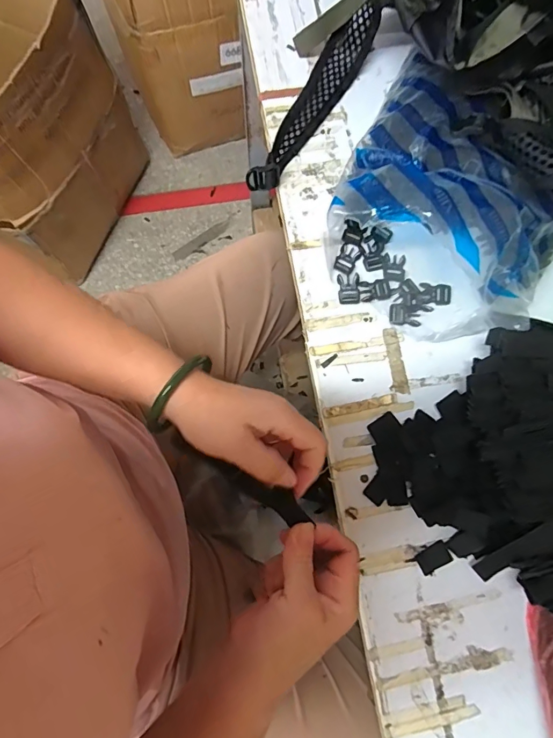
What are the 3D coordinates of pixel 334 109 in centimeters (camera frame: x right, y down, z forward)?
(6.6, -29.5, 48.2)

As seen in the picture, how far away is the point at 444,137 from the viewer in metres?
0.41

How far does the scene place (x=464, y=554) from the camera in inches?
15.33

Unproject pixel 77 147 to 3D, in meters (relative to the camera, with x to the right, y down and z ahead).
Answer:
(-0.425, -0.471, 0.904)

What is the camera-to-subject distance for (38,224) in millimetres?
933

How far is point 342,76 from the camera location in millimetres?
487

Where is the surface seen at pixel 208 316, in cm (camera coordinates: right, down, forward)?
(-8.6, -6.6, 53.0)

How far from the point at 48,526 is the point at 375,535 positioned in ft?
0.93

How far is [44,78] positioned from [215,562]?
881mm

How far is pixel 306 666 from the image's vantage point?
0.932 feet

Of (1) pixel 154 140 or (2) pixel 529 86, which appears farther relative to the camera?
(1) pixel 154 140

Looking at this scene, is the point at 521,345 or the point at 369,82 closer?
the point at 521,345

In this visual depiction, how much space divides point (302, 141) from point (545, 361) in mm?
337

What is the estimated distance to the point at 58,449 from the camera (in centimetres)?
24.7

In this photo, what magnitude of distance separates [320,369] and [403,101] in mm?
287

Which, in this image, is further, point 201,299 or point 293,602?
point 201,299

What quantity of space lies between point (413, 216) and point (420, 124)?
0.13m

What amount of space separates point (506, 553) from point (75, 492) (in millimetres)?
339

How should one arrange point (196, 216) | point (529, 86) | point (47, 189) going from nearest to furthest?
point (529, 86) < point (47, 189) < point (196, 216)

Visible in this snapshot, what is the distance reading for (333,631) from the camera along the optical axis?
11.46 inches

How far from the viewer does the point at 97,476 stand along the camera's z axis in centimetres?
27.5

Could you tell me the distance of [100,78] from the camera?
90.1 centimetres

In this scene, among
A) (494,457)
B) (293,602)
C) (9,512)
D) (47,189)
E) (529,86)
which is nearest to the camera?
(9,512)
